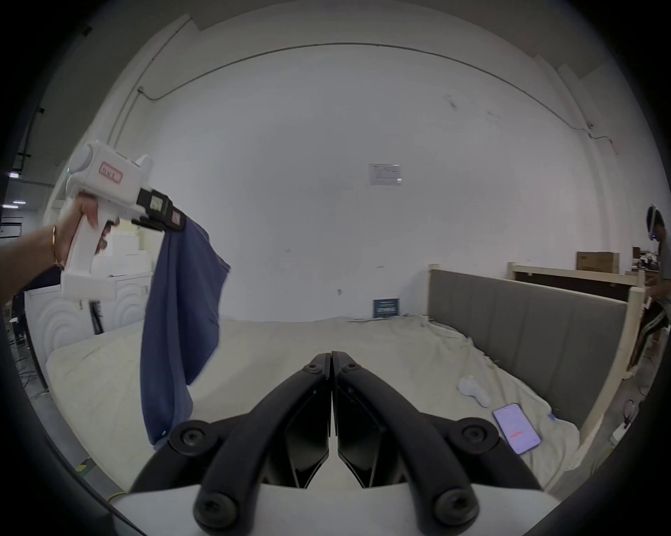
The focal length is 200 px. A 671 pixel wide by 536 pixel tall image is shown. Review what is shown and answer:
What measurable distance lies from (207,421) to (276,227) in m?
1.15

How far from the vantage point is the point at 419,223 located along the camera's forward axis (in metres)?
1.24

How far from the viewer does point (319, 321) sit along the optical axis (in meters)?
1.21

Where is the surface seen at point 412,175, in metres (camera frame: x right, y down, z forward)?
(0.537, -0.647, 1.223)

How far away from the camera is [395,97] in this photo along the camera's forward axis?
3.832 ft

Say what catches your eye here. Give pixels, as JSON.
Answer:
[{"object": "shirt", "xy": [182, 319]}, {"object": "phone", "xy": [516, 428]}, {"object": "person", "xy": [661, 275]}, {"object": "grey headboard", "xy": [527, 326]}]

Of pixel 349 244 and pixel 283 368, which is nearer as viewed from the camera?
pixel 283 368

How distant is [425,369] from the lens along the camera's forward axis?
0.57m

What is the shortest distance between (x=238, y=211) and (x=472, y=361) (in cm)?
156.2

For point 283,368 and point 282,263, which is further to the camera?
point 282,263

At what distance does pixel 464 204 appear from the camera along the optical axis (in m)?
1.22

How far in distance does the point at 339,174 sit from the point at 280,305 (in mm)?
974

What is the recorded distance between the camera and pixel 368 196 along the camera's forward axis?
1.25m

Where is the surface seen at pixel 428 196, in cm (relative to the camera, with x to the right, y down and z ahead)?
(64.4, -50.2, 122.7)

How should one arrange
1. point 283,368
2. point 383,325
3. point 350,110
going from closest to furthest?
point 283,368 < point 383,325 < point 350,110

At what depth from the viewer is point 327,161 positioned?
1.24m

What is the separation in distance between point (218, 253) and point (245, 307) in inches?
17.50

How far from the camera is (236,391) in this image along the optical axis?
0.48 metres
